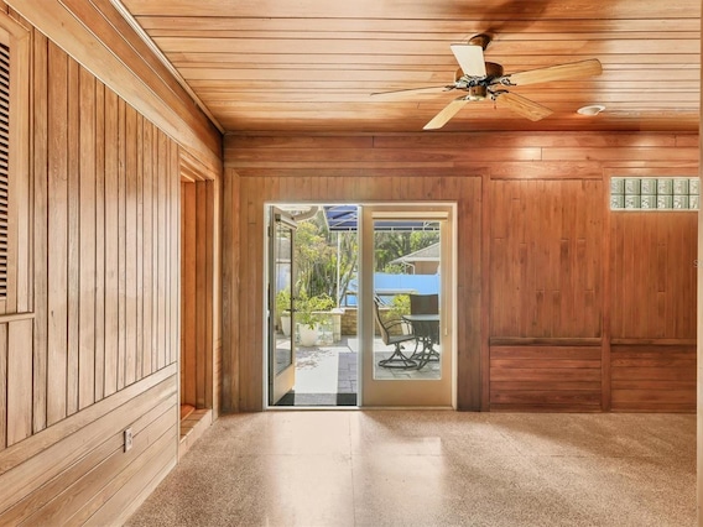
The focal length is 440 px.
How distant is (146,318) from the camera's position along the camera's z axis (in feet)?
8.85

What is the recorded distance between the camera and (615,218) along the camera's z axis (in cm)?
443

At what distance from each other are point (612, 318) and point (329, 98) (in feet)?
11.3

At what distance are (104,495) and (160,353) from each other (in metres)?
0.89

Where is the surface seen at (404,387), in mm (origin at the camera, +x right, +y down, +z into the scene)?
(533, 1268, 4498)

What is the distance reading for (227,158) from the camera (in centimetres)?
437

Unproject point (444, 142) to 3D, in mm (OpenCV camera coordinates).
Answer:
(934, -1209, 4433)

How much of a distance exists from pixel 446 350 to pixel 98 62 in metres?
3.77

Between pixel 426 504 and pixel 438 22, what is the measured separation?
109 inches

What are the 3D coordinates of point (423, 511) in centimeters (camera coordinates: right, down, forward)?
(42, 145, 258)

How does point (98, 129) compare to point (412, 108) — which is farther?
point (412, 108)

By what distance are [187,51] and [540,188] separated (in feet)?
11.2

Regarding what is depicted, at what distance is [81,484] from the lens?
2.02 metres

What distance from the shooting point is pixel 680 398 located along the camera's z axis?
442 centimetres

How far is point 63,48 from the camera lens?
1838mm

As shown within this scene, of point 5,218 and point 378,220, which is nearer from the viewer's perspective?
point 5,218

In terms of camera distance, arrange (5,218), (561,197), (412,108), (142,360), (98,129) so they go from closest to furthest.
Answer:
1. (5,218)
2. (98,129)
3. (142,360)
4. (412,108)
5. (561,197)

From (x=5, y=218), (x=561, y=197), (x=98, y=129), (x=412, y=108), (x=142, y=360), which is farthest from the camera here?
(x=561, y=197)

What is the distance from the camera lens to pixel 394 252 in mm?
4468

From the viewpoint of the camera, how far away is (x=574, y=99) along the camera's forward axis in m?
3.62

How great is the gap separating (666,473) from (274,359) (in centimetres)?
334

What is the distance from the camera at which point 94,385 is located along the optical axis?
6.89 ft
